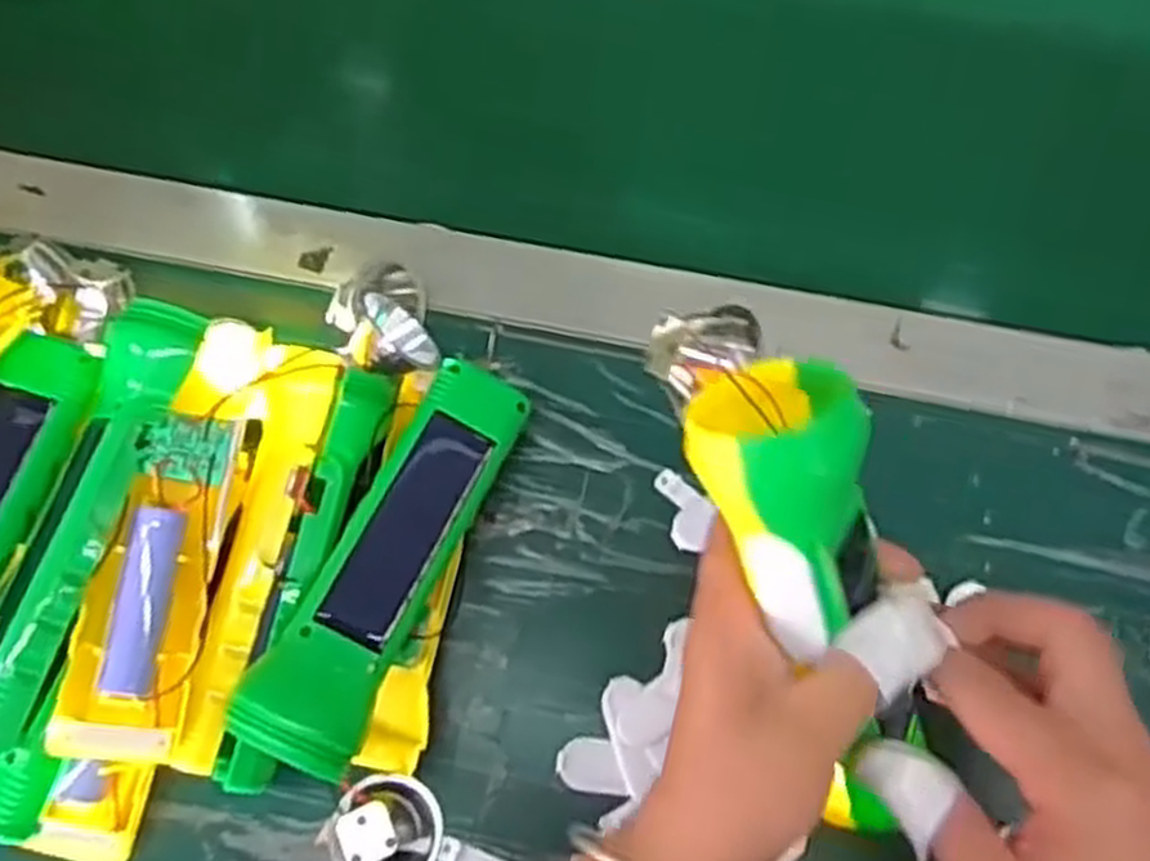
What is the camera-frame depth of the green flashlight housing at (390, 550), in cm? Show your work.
Edges: (508, 382), (249, 793)
Actual size across the view ~ 19.3 cm
Apparent size = sqrt((508 - 249)**2 + (793 - 382)**2) = 486 px
Focal length ~ 1000 px
Depth = focal length * actual size / apparent size = 1000 * 19.3 / 486 = 39.7 cm
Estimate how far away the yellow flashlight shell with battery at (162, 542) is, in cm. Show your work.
Edges: (228, 320), (105, 762)
Actual size across the view ~ 17.4 cm
Apparent size = sqrt((228 - 105)**2 + (762 - 320)**2) = 459 px
Depth = focal length * actual size / apparent size = 1000 * 17.4 / 459 = 37.9 cm
